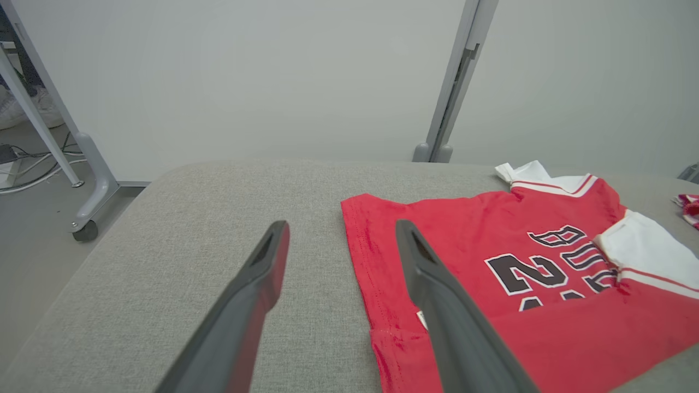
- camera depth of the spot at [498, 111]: 28.1in
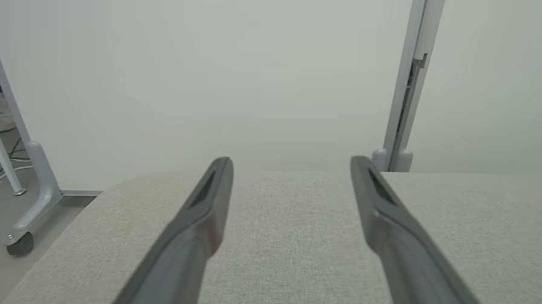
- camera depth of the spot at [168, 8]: 25.2in
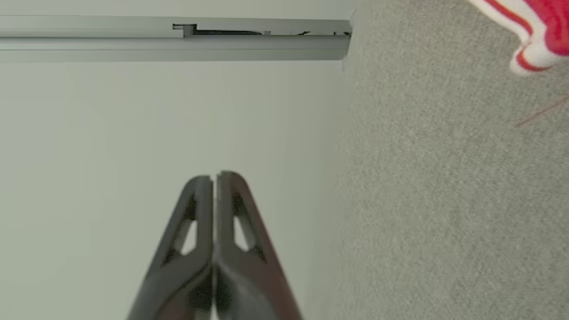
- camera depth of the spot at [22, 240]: 28.3in
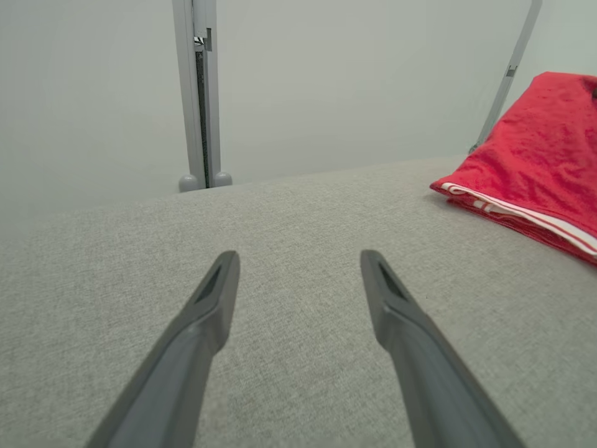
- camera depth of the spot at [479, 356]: 6.2in
